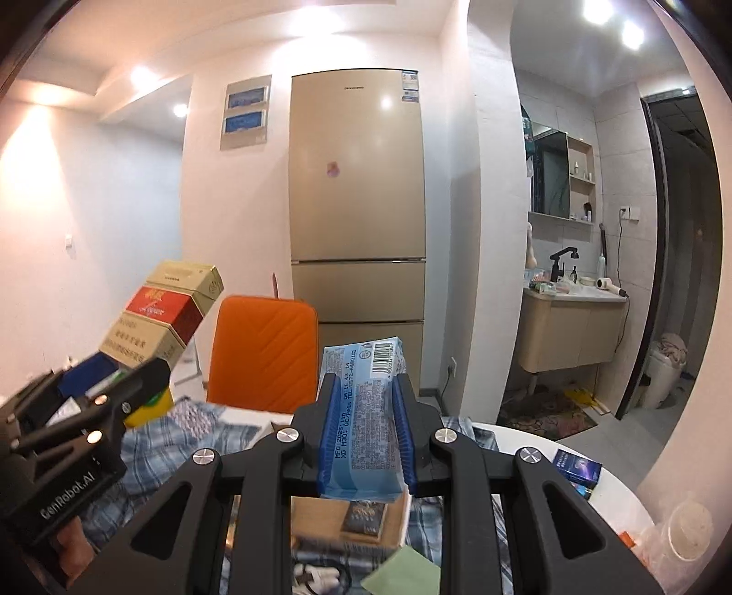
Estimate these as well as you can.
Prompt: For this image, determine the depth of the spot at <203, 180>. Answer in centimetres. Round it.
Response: 142 cm

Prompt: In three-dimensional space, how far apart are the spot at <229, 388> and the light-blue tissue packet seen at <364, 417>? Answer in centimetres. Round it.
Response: 79 cm

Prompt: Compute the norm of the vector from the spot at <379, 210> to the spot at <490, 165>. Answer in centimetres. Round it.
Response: 54 cm

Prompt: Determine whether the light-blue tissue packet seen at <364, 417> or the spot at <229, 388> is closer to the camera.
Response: The light-blue tissue packet seen at <364, 417>

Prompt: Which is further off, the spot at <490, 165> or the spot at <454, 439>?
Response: The spot at <490, 165>

